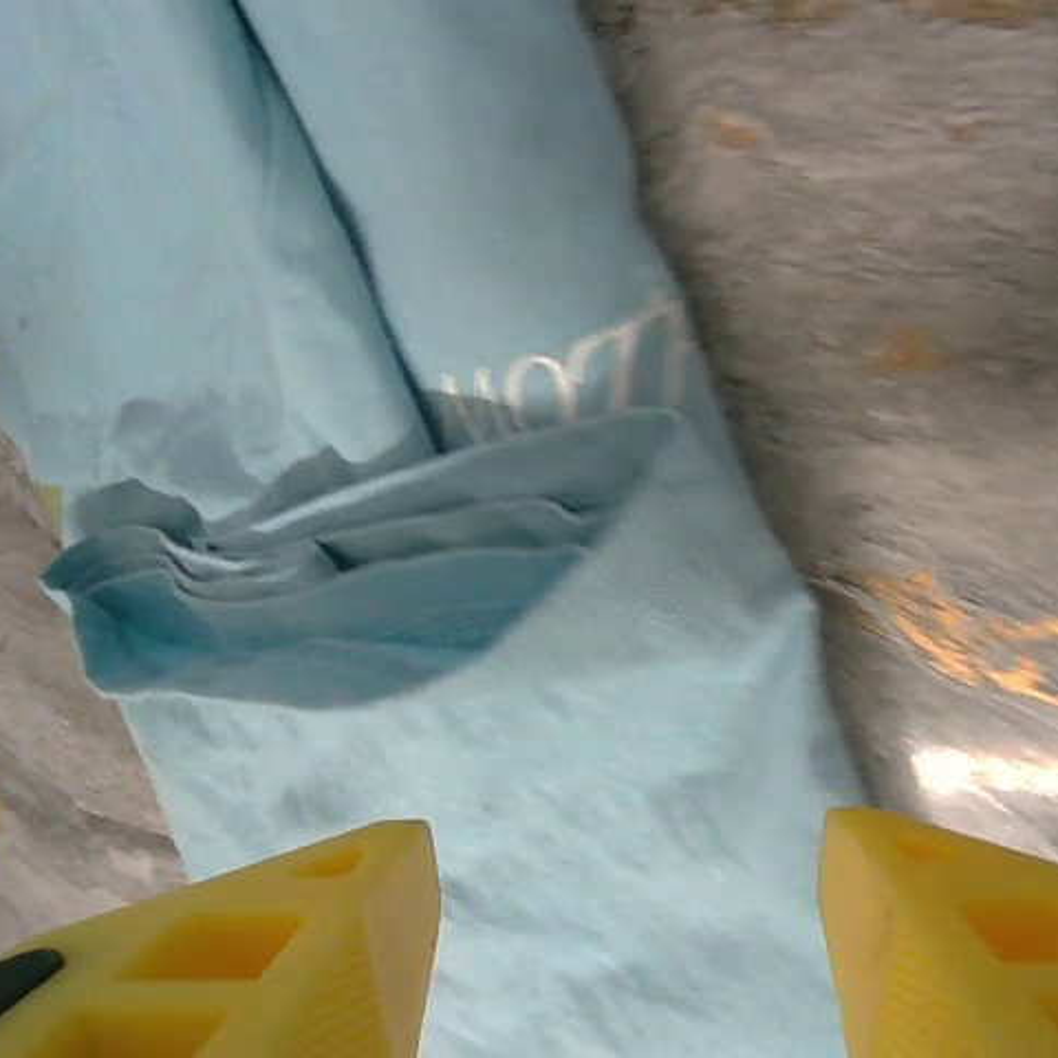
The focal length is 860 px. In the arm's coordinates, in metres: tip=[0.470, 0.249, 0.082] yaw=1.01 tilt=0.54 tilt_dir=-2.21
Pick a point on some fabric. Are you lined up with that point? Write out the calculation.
Fabric: pixel (258, 318)
Going straight down, the gripper lands at: (785, 656)
Gap right in the picture ≈ -0.103 m
Gap up in the picture ≈ 0.044 m
Picture right, in the arm's axes = (cos(yaw), sin(yaw)) = (cos(1.01), sin(1.01)) = (0.532, 0.847)
Picture up, in the arm's axes = (-sin(yaw), cos(yaw)) = (-0.847, 0.532)
Move = gap right · picture right + gap up · picture up = -0.103 · (0.532, 0.847) + 0.044 · (-0.847, 0.532) = (-0.092, -0.064) m
Goal = tip + move = (0.470, 0.249) + (-0.092, -0.064) = (0.378, 0.185) m
Distance to move = √((-0.092)² + (-0.064)²) = 0.112 m
Lined up (within 0.02 m)? 0.112 ≥ 0.02, so no
